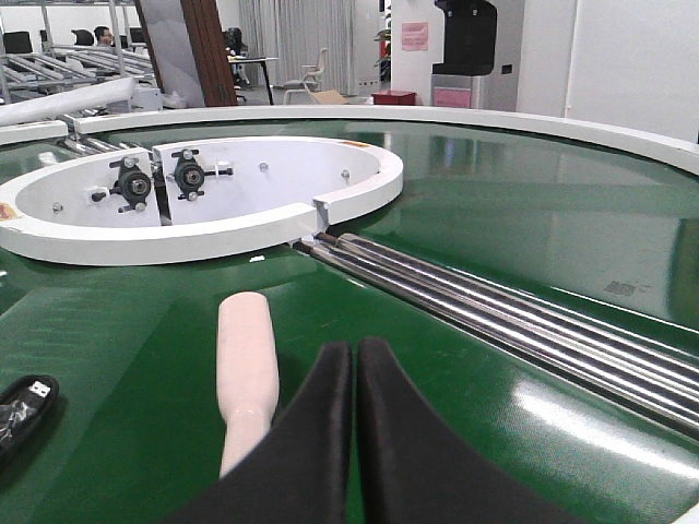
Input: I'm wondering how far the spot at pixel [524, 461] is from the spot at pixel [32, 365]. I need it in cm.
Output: 38.9
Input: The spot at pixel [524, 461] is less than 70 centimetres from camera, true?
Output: yes
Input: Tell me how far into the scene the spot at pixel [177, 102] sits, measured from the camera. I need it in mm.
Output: 2188
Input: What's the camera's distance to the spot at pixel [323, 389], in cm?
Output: 9.4
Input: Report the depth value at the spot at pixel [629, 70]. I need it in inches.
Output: 125.6
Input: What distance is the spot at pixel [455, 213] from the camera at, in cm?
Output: 78.9
